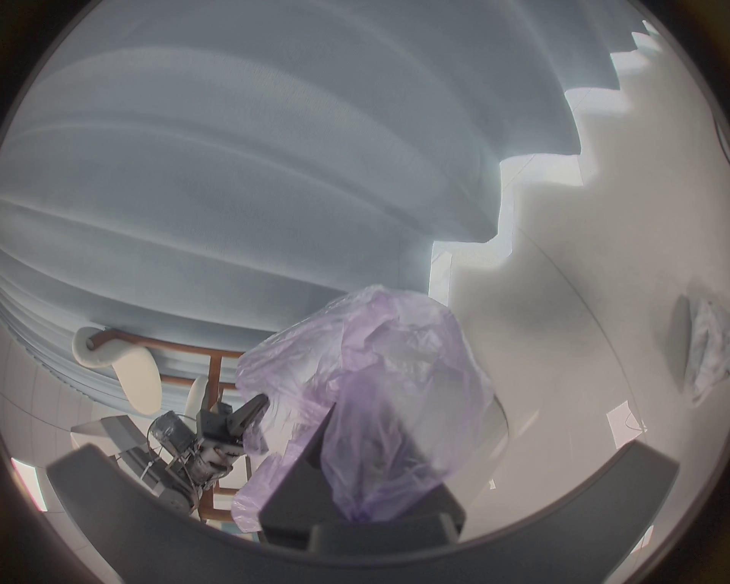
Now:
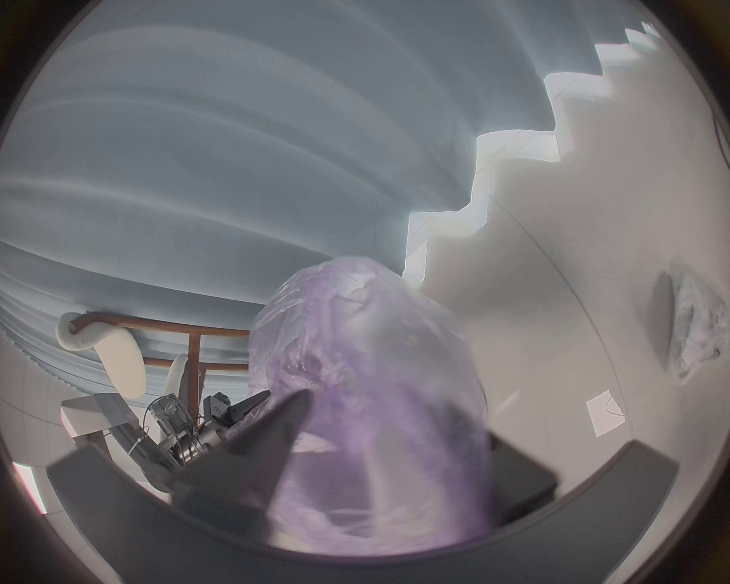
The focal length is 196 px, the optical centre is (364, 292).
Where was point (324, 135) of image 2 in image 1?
[349, 170]
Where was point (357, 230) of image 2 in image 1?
[383, 262]
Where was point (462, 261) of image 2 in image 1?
[486, 290]
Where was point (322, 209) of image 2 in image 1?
[348, 243]
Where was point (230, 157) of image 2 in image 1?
[254, 192]
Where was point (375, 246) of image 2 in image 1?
[399, 277]
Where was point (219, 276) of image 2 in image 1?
[242, 305]
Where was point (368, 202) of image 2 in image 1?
[392, 232]
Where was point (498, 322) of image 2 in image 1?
[523, 352]
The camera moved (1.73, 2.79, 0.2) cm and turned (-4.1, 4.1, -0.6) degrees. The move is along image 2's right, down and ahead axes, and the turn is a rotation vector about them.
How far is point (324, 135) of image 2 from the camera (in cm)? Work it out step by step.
Match in image 1: (349, 170)
Lens distortion: too large to triangulate
Depth by eye ≈ 18.6 cm
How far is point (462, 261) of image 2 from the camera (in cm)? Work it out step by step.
Match in image 1: (486, 290)
Lens distortion: too large to triangulate
Depth by eye ≈ 30.5 cm
